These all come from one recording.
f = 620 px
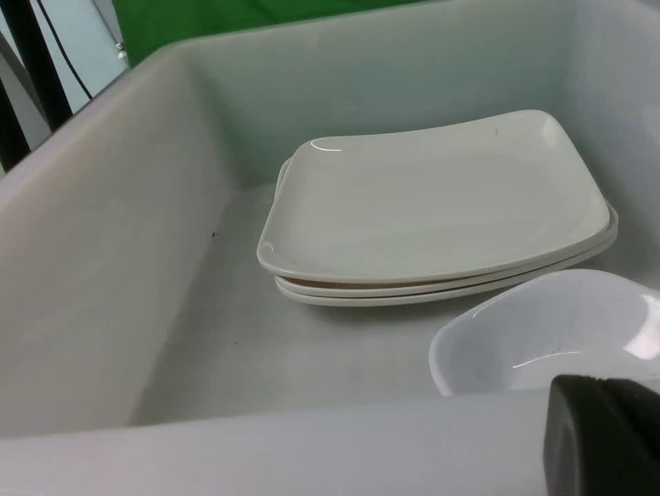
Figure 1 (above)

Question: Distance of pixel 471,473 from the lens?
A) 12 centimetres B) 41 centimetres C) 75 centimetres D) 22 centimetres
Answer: A

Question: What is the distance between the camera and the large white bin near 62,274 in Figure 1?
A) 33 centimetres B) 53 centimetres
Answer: A

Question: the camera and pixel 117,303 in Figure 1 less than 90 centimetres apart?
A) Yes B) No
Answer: A

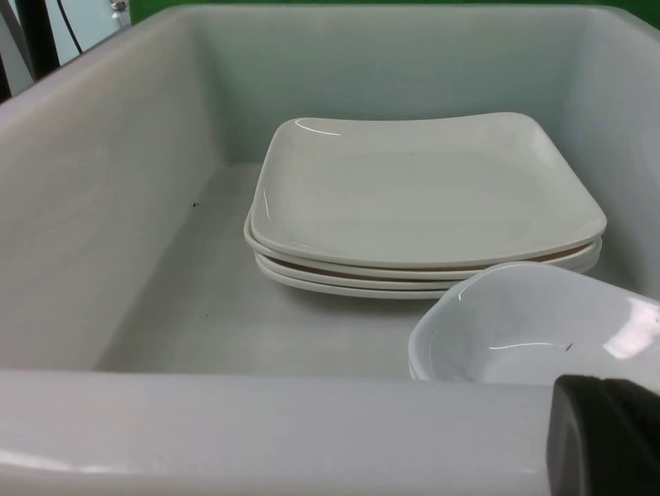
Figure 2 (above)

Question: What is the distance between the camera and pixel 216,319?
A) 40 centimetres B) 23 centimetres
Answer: A

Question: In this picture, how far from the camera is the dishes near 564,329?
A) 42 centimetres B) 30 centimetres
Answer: B

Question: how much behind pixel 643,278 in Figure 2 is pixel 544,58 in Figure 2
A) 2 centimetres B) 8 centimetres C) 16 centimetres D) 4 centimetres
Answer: C

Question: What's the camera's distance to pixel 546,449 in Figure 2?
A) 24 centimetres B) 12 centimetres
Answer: B

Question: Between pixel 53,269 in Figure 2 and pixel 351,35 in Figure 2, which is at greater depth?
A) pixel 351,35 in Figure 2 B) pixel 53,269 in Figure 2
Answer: A

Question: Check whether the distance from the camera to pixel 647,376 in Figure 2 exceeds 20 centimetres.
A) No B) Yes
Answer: B

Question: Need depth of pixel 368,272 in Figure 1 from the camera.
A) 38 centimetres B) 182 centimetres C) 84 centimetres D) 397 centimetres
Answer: A

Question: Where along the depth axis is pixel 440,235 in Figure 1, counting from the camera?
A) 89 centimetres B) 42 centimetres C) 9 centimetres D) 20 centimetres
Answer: B

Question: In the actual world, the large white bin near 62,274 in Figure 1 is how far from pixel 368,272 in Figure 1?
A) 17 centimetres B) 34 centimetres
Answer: A

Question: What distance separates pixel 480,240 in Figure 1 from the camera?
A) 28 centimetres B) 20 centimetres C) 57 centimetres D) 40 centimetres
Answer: D

